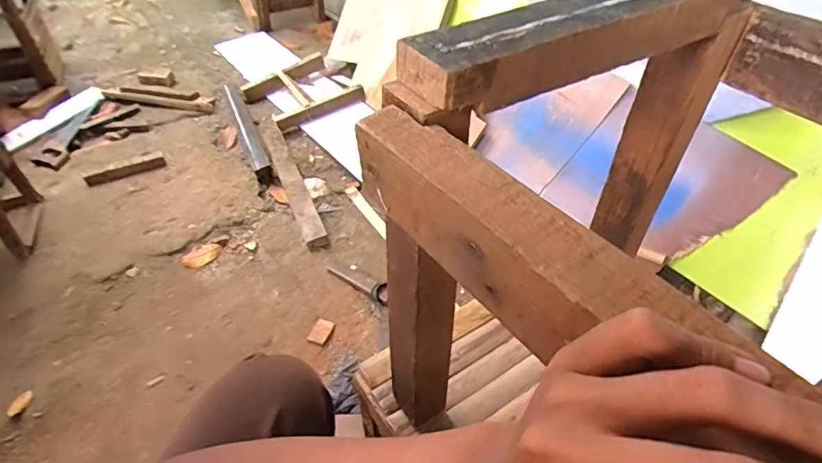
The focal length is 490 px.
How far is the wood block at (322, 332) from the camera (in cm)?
107.1
